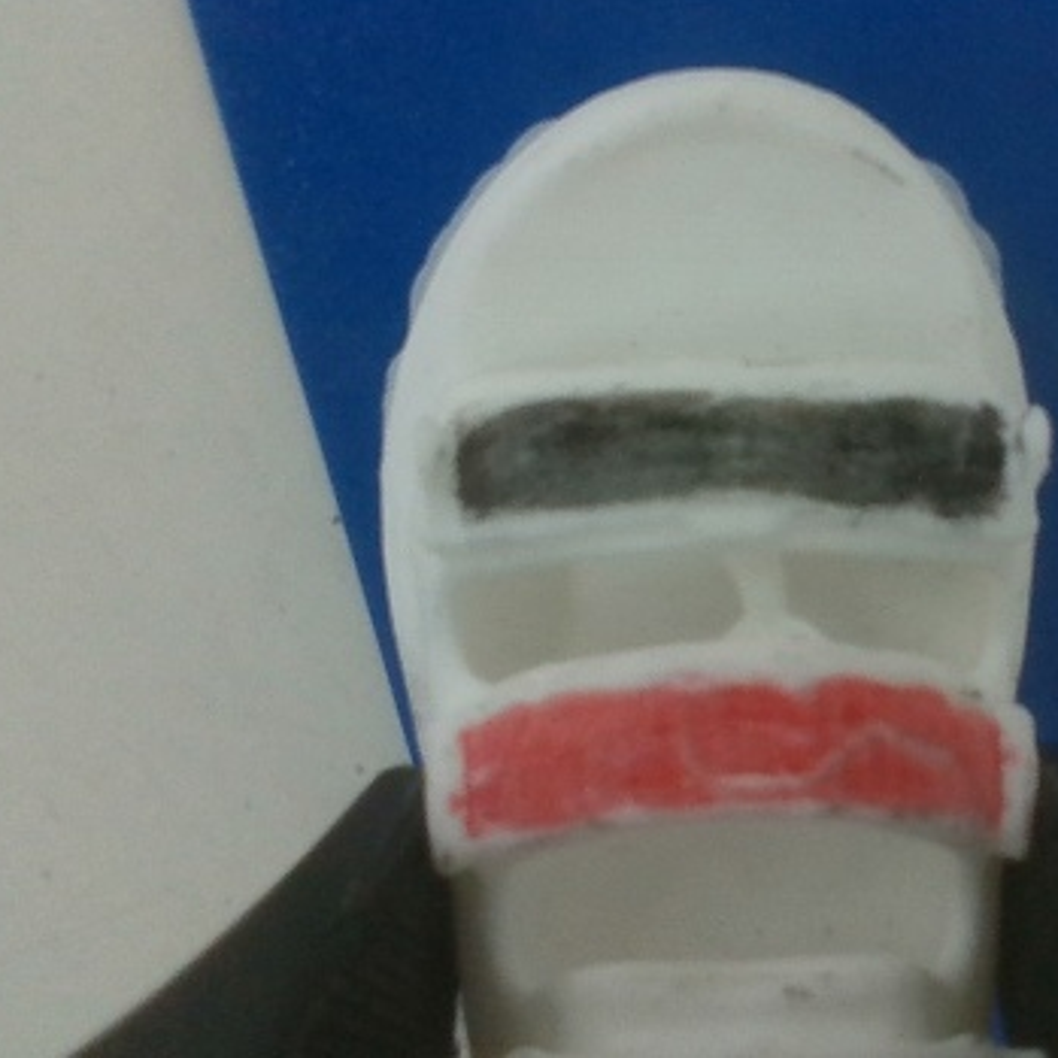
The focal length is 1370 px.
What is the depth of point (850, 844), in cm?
9.3
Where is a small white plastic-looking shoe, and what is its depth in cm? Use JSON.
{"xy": [716, 447], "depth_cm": 9.2}
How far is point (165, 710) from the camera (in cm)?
16.3
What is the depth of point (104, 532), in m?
0.155
